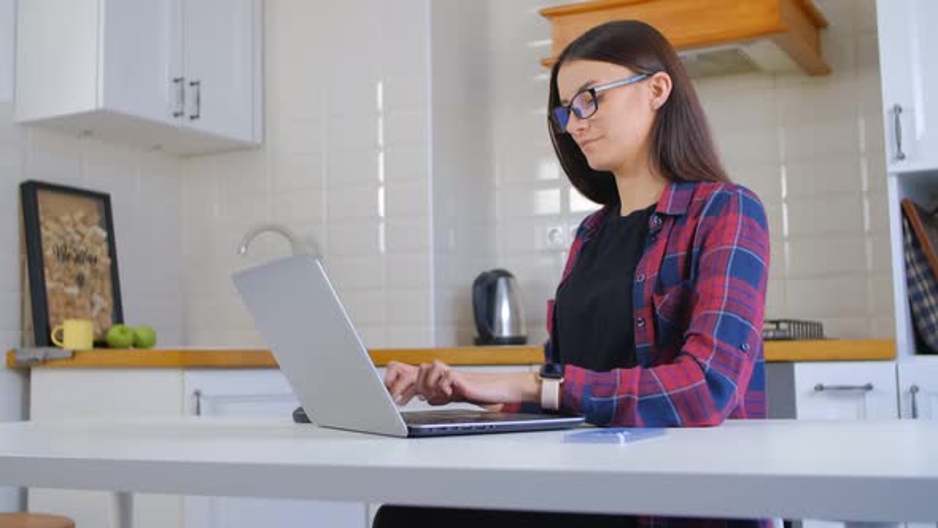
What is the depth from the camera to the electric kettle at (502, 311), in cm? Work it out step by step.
Edges: (499, 268), (499, 345)
Actual size across the line of sight ≈ 22.9 cm
Apparent size = 345 - 268 = 77 px
Focal length ≈ 1130 px
Distance = focal length × actual size / apparent size = 1130 × 22.9 / 77 = 336.1 cm
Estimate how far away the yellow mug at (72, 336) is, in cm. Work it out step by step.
Edges: (51, 334), (94, 334)
Actual size across the line of sight ≈ 12.2 cm
Apparent size = 94 - 51 = 43 px
Distance = focal length × actual size / apparent size = 1130 × 12.2 / 43 = 320.6 cm
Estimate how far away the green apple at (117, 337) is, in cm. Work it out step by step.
Edges: (104, 337), (134, 337)
Actual size across the line of sight ≈ 8.6 cm
Apparent size = 134 - 104 = 30 px
Distance = focal length × actual size / apparent size = 1130 × 8.6 / 30 = 323.9 cm
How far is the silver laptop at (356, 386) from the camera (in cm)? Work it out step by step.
Edges: (234, 274), (581, 423)
Actual size across the line of sight ≈ 41.6 cm
Apparent size = √((581 - 234)² + (423 - 274)²) = 378 px
Distance = focal length × actual size / apparent size = 1130 × 41.6 / 378 = 124.4 cm
